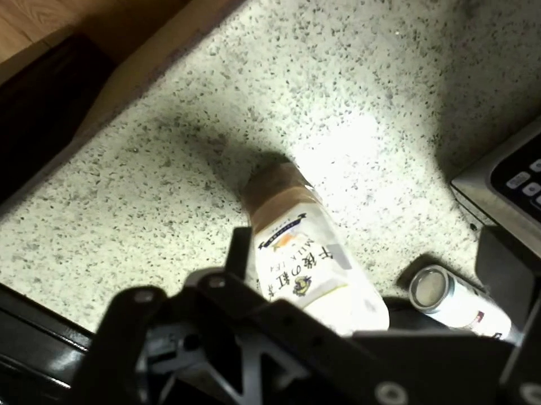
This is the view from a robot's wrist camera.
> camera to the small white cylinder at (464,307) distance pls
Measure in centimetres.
42.3 cm
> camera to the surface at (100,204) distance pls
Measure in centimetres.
34.4 cm
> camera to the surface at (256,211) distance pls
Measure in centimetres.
31.1 cm
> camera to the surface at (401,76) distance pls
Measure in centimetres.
33.5 cm
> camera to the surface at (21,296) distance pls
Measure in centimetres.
37.0 cm
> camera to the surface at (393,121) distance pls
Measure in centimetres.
35.4 cm
